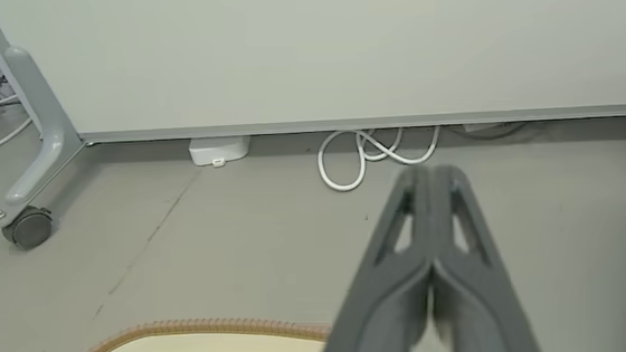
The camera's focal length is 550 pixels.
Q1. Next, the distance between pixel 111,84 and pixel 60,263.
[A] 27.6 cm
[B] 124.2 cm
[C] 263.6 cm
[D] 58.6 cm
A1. [A] 27.6 cm

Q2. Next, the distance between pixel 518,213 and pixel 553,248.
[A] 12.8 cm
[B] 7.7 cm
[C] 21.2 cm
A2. [B] 7.7 cm

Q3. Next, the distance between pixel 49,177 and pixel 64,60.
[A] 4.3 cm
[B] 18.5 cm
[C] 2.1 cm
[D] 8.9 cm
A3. [B] 18.5 cm

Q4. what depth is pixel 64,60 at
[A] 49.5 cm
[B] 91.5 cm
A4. [B] 91.5 cm

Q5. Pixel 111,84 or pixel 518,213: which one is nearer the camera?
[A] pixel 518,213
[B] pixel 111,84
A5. [A] pixel 518,213

